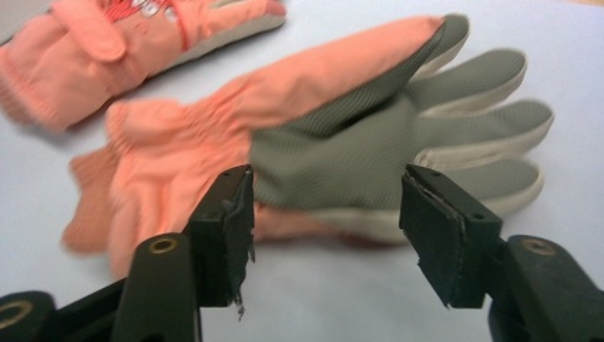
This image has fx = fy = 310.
(1) Distance of the spot at pixel (254, 101) relative to the spot at pixel (430, 295) in meters? Number only.
Solution: 0.118
(2) Tell me which of the thicker gathered cuff located at (134, 200) and the spot at pixel (523, 90) is more distant from the lens. Write None for anything that's not in the picture.
Solution: spot at pixel (523, 90)
